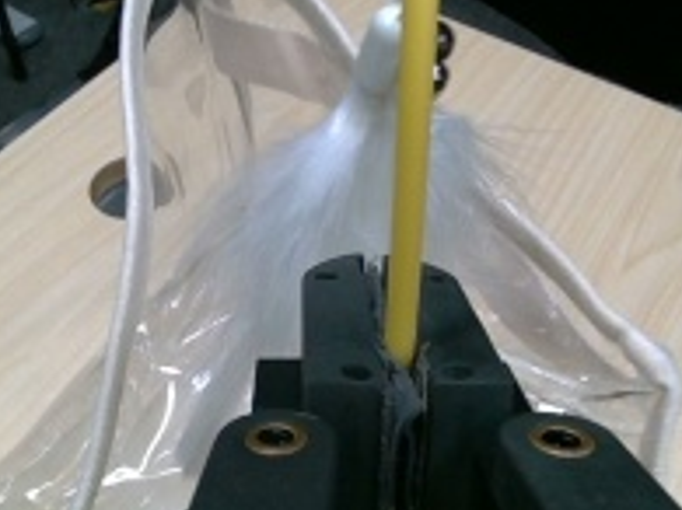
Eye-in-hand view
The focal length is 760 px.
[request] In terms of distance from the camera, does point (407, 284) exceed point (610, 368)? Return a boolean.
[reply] false
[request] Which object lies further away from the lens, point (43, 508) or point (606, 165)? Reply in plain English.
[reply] It's point (606, 165).
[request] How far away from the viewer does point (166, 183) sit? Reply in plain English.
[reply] Its depth is about 44.4cm.
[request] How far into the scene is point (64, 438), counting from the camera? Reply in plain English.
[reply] 33.9cm, roughly.
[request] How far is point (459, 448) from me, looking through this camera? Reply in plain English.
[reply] It's 8.2cm away.
